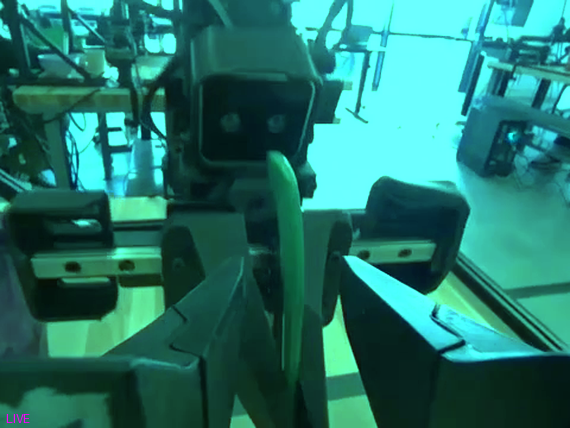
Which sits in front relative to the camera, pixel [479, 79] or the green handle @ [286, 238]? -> The green handle @ [286, 238]
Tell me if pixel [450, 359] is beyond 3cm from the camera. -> Yes
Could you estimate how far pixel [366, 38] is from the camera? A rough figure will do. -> Approximately 413cm
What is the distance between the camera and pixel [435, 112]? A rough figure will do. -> Approximately 424cm
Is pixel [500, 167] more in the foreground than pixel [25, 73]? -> No
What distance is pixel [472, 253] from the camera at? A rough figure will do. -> Approximately 216cm
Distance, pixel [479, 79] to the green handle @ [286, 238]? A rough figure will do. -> Approximately 444cm
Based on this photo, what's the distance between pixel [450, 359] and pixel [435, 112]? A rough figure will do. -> Approximately 461cm
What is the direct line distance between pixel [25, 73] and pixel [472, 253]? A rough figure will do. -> Approximately 227cm
